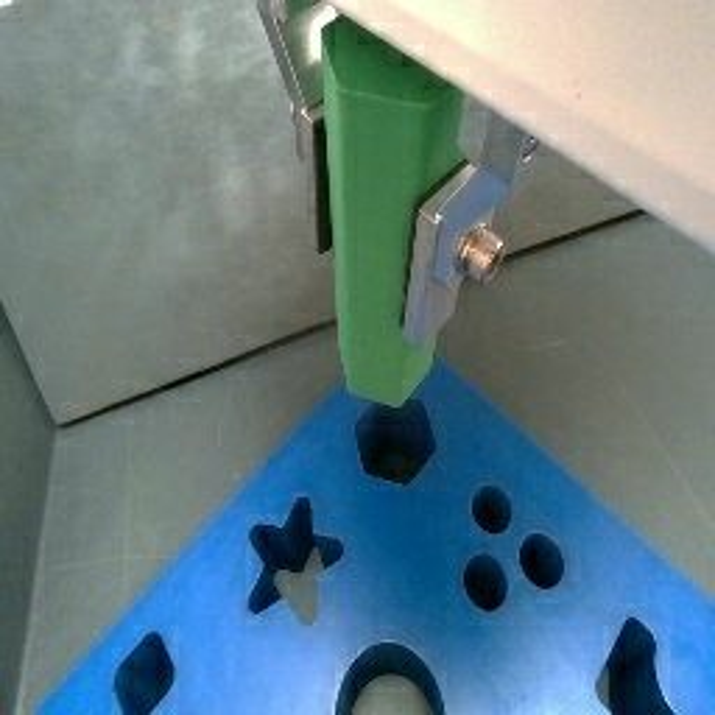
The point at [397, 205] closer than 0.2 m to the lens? yes
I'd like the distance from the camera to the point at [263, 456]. ~0.287 m
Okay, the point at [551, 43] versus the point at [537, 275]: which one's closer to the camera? the point at [551, 43]
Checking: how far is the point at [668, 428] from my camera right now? ~0.269 m
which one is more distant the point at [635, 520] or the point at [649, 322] the point at [649, 322]
